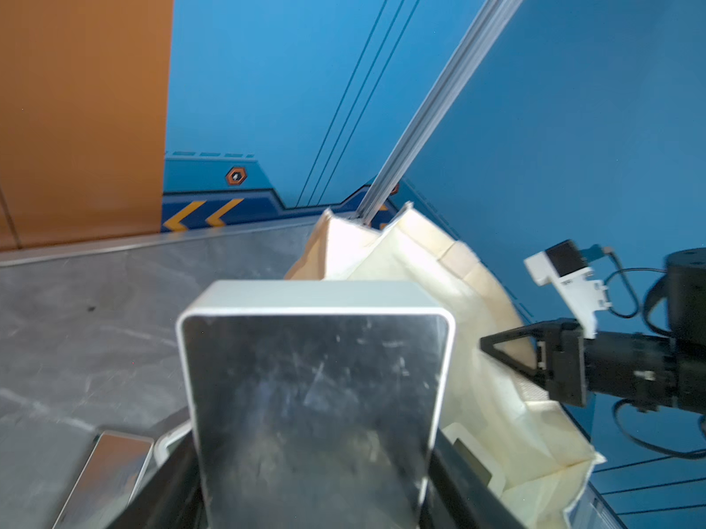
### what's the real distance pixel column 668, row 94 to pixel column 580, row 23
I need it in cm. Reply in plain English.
A string stretched from pixel column 668, row 94 to pixel column 580, row 23 would measure 18 centimetres.

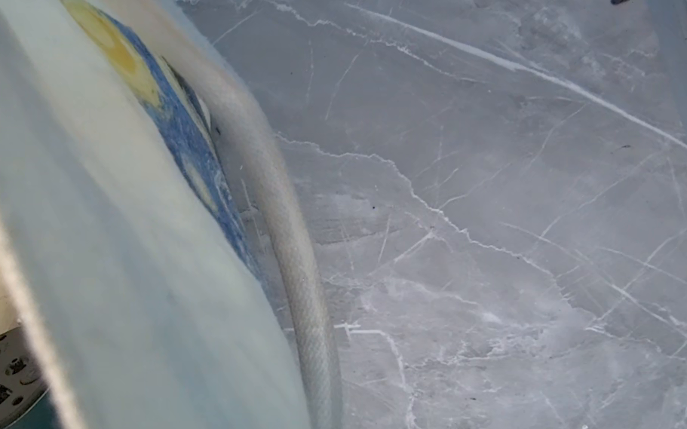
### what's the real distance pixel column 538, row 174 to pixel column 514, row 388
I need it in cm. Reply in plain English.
A string stretched from pixel column 538, row 174 to pixel column 514, row 388 would measure 13 centimetres.

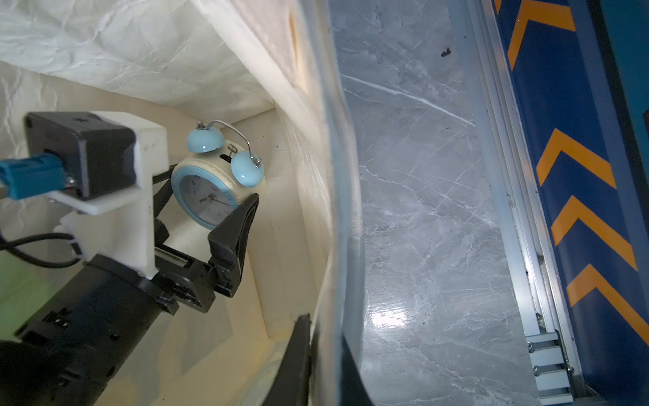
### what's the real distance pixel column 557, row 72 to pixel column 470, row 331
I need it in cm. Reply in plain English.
A string stretched from pixel column 557, row 72 to pixel column 470, row 331 would measure 33 centimetres.

